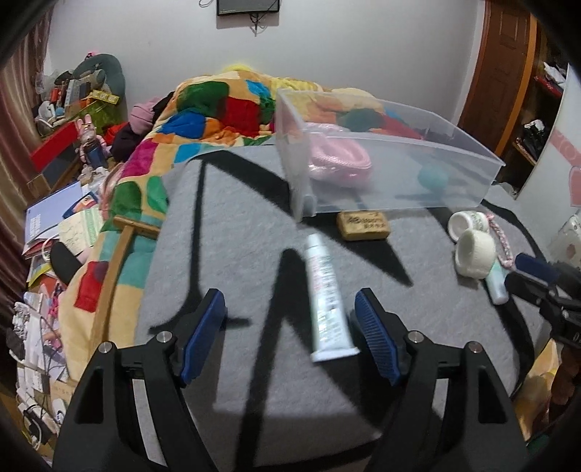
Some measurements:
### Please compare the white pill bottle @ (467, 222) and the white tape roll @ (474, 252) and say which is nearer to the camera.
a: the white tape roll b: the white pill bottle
a: the white tape roll

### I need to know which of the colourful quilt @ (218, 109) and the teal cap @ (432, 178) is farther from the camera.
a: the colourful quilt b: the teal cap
a: the colourful quilt

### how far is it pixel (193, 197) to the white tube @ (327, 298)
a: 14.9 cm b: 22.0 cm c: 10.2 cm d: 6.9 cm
a: 14.9 cm

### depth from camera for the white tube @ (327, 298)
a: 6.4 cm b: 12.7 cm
b: 12.7 cm

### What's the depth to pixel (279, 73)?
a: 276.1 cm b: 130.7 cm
b: 130.7 cm

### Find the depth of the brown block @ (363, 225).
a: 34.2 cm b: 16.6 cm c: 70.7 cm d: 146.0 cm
b: 16.6 cm

